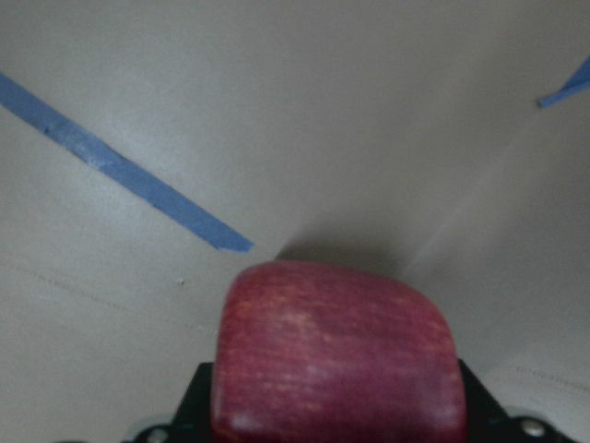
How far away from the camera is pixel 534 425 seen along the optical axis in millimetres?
103

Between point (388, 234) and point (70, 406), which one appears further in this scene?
point (70, 406)

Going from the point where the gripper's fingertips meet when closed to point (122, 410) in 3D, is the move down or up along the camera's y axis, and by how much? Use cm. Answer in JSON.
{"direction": "down", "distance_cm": 2.2}

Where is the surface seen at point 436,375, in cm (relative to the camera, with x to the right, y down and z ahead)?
(3.8, 4.1, 11.6)

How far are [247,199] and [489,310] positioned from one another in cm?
9.7

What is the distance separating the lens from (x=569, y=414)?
6.55 inches

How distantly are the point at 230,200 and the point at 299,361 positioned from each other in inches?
2.58

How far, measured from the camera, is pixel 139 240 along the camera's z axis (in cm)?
16.0

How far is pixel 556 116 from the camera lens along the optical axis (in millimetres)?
139

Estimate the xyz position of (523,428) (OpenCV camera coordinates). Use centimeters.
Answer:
(5.5, 5.0, 10.3)

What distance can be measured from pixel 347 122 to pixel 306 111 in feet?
0.05

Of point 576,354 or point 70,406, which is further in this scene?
point 70,406

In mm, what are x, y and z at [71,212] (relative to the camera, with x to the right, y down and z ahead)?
(-84, -3, 159)

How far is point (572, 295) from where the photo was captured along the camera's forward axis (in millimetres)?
154

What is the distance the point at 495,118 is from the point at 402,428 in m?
0.10

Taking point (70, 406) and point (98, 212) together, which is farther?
point (70, 406)

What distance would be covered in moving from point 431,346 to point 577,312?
0.07 metres

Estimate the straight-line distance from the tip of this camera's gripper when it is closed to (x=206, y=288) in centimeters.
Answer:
5.7

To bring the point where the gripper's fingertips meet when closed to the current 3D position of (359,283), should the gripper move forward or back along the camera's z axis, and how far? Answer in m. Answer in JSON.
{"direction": "back", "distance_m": 0.032}

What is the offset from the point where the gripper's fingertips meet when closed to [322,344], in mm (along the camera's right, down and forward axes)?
(-5, -25, -47)

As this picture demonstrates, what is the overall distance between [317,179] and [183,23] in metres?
0.07

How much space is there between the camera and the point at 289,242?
0.16 m

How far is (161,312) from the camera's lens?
0.17 m

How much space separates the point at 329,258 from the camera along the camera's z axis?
0.16 metres

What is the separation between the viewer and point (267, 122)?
0.479 feet
